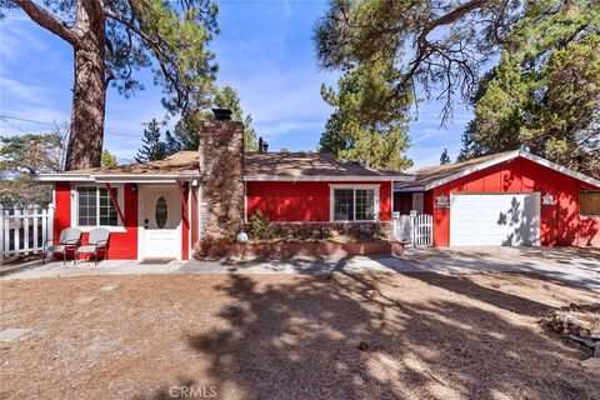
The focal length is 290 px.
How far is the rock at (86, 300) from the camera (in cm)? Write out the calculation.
Edges: (78, 300), (95, 298)
Actual span ≈ 30.6 cm
Span in pixels = √((95 - 78)² + (300 - 298)²) = 17 px
Depth = focal length · actual span / span in pixels = 290 · 30.6 / 17 = 522.0 cm
